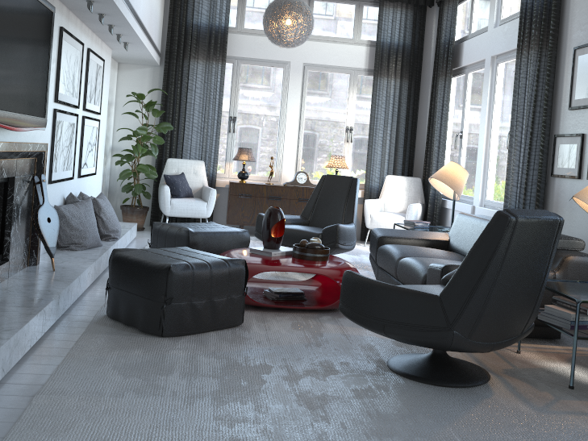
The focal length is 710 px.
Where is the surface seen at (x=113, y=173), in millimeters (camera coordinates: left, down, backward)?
(2127, -552, -8389)

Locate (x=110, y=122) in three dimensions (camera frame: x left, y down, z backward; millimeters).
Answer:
(2107, -1132, -8156)

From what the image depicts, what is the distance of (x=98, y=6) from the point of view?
4831 millimetres

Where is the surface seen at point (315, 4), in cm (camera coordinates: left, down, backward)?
(-26, -260, -846)

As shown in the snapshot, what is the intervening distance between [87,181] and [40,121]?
2.42 m

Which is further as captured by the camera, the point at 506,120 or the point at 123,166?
the point at 123,166

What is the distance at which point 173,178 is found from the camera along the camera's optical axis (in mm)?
7847

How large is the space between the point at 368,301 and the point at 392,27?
19.4 feet

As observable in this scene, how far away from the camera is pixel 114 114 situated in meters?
8.32

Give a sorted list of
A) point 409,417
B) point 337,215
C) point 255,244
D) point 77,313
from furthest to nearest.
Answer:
point 255,244, point 337,215, point 77,313, point 409,417

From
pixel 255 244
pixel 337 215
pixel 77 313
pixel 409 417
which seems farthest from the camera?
pixel 255 244

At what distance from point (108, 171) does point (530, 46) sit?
4.88 metres

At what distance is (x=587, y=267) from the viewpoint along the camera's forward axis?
4034mm

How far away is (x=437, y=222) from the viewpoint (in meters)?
7.95

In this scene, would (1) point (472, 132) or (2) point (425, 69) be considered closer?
(1) point (472, 132)

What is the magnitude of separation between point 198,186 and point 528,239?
5.70 meters

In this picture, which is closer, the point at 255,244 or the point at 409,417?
the point at 409,417

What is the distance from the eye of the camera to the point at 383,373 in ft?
10.8

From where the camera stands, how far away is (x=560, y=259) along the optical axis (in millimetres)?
4059

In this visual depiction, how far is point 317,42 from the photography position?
8.49m

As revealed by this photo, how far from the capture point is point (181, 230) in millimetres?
5217

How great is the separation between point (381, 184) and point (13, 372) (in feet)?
20.1

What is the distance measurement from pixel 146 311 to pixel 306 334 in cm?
86
